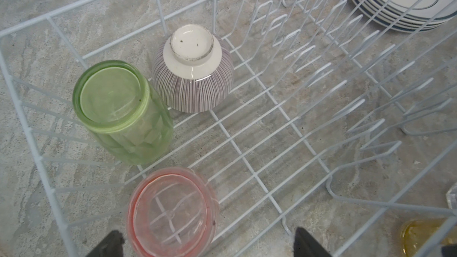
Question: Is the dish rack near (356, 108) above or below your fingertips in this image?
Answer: above

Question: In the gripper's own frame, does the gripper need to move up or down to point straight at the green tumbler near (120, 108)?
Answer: up

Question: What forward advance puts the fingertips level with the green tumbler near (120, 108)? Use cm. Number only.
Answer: 9.6

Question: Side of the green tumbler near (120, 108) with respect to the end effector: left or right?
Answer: left

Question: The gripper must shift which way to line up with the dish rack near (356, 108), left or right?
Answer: right

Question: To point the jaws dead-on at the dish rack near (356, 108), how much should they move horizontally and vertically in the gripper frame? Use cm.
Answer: 23.1 right, 2.7 down

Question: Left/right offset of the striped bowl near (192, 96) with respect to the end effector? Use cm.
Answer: 1.2 left

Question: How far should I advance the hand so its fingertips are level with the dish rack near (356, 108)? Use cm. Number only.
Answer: 21.6

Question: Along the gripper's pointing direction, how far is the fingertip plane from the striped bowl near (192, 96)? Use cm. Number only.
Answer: 16.6

